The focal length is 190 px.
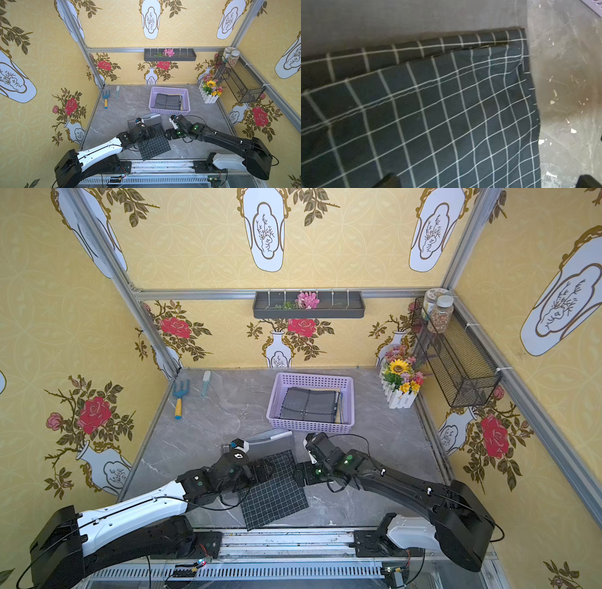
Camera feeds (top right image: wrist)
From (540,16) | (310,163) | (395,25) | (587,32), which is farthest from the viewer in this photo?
(587,32)

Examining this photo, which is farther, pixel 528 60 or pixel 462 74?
pixel 528 60

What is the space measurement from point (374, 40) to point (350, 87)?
1.37 inches

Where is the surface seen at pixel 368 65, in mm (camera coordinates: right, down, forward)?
(-49, -17, 123)

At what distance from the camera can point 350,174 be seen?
0.127m

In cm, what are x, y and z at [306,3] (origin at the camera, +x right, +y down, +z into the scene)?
(-7.9, -4.8, 11.7)

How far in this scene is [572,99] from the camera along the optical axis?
262mm

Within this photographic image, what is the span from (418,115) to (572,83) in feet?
0.807

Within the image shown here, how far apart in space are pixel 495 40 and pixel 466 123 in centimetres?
7.7

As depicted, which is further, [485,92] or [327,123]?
[485,92]

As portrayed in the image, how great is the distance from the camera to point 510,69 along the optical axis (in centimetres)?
18.1

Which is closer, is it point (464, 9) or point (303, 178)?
point (303, 178)

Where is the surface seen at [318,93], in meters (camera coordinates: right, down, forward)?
(-0.069, -0.001, 0.113)

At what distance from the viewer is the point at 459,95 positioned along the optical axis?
6.15 inches

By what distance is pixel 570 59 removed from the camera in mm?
256

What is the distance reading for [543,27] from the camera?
0.746ft

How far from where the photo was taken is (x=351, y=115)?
122 millimetres

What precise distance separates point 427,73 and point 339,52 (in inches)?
2.01

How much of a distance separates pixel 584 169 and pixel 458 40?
0.984ft

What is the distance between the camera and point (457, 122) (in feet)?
0.514

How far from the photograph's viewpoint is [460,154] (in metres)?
0.160

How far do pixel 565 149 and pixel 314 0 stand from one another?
0.314 m

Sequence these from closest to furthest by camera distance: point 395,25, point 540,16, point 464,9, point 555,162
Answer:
point 395,25, point 464,9, point 540,16, point 555,162
